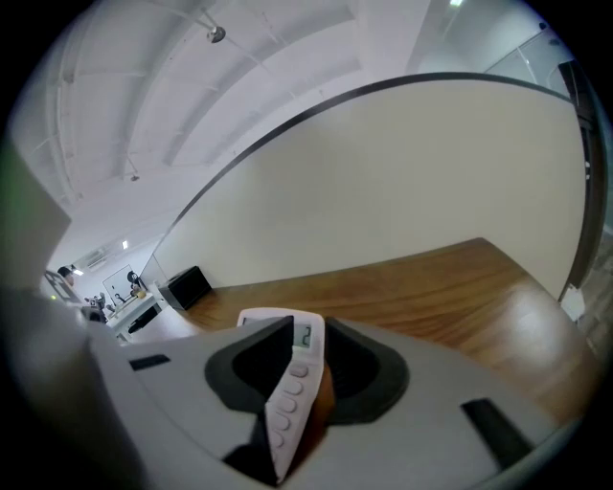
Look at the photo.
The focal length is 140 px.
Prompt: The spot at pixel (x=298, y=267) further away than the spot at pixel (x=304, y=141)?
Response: yes

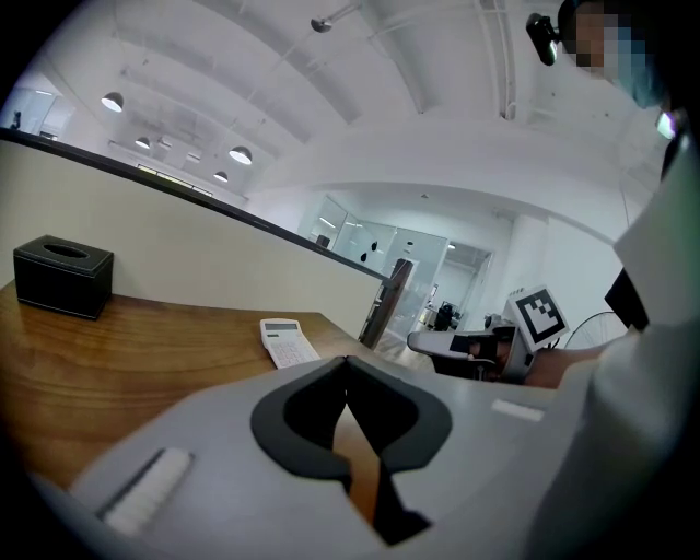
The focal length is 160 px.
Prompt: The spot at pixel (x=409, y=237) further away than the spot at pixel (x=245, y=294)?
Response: yes

